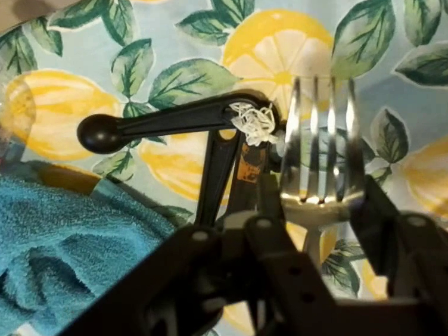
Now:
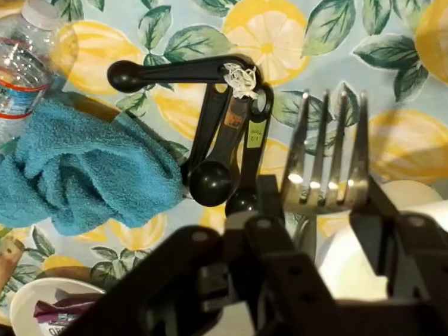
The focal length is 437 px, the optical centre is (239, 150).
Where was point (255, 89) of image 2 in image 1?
[274, 132]
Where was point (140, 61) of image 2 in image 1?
[119, 112]
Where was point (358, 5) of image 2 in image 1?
[399, 10]
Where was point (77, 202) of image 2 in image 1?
[59, 300]
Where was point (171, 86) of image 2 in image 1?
[163, 139]
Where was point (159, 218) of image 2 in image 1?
hidden
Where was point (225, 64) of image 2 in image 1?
[231, 105]
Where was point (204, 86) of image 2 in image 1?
[205, 134]
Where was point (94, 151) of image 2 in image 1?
[73, 236]
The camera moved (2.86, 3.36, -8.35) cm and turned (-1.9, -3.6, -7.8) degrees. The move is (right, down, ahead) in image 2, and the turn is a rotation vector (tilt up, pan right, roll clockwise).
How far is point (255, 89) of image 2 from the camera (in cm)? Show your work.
Same point in image 1: (274, 132)
Lens distortion: small
Without the rotation = (274, 132) rotated by (1.9, 3.6, 7.8) degrees = (305, 124)
Shift in x = 305 - 255 = 50 px
Pixels from centre = 305 - 239 = 66 px
Depth = (focal length · move right - pixels from centre · move ahead) / shift = (437 · 2.86 - 66 · (-8.35)) / 50 = (1249.82 - (-551.1)) / 50 = 1800.92 / 50 = 36.0 cm
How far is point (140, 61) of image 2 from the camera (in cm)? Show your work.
Same point in image 1: (119, 112)
Lens distortion: small
Without the rotation = (119, 112) rotated by (1.9, 3.6, 7.8) degrees = (155, 84)
Shift in y = 84 - 61 = 23 px
Pixels from centre = 84 - 150 = -66 px
Depth = (focal length · move down - pixels from centre · move ahead) / shift = (437 · 3.36 - (-66) · (-8.35)) / 23 = (1468.32 - 551.1) / 23 = 917.22 / 23 = 39.9 cm
